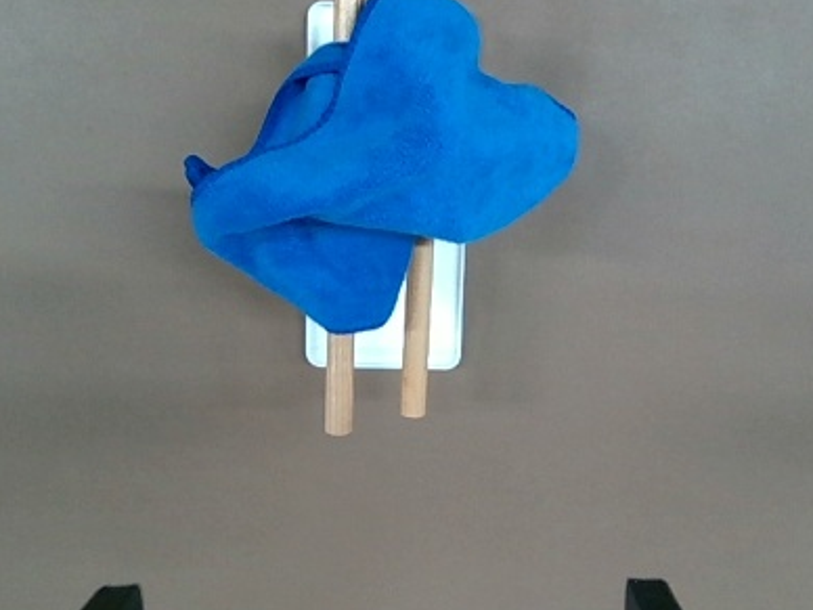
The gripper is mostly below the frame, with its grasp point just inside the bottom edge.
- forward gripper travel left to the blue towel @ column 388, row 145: 8.1 in.
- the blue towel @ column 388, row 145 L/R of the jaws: Left.
